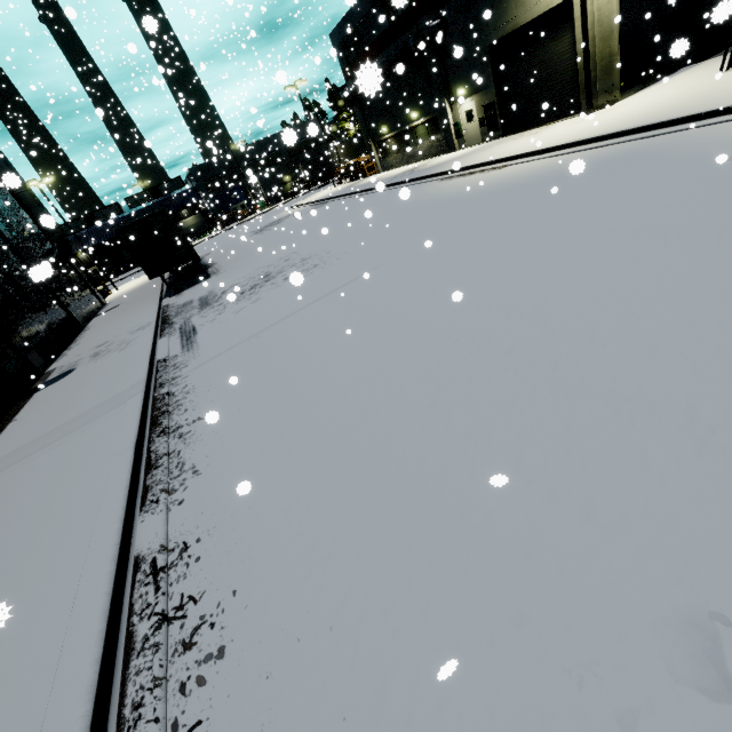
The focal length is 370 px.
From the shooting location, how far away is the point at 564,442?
3256mm

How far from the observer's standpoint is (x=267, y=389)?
6.33m

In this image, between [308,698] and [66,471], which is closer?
[308,698]

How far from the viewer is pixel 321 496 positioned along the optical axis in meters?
3.80

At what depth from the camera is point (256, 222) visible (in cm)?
4550

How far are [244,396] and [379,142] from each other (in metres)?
33.8

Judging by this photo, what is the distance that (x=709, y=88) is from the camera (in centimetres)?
1165

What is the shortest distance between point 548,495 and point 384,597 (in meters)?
1.50

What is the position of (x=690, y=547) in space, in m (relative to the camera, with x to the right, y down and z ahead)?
(2.03, 1.14, 2.30)

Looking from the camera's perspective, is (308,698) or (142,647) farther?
(142,647)

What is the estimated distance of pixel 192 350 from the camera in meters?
9.99

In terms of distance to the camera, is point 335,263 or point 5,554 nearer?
point 5,554

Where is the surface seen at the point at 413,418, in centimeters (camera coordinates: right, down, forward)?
(55, 61, 428)

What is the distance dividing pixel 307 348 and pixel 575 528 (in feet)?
17.9

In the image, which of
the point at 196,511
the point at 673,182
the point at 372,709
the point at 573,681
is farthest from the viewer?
the point at 673,182

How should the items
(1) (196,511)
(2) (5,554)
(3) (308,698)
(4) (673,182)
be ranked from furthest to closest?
(4) (673,182), (2) (5,554), (1) (196,511), (3) (308,698)

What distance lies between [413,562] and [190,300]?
16.9 meters

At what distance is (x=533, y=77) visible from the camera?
63.0ft

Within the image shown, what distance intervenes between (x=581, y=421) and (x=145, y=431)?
22.4ft

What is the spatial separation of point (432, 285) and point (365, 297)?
163 centimetres

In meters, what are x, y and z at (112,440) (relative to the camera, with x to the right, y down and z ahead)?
(-4.36, 1.29, 6.30)

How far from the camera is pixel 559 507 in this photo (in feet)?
9.21

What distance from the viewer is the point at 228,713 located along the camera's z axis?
2.49 m
